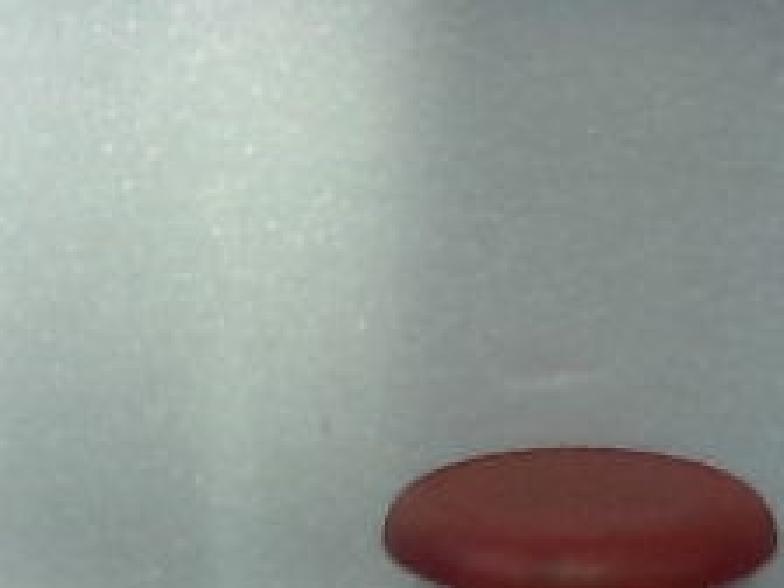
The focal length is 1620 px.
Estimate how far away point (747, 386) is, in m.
0.18
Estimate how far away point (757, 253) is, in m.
0.18
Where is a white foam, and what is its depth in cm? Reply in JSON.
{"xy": [222, 204], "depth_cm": 17.8}
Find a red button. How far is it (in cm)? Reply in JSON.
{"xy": [579, 530], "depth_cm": 14.8}
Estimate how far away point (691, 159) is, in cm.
17.7
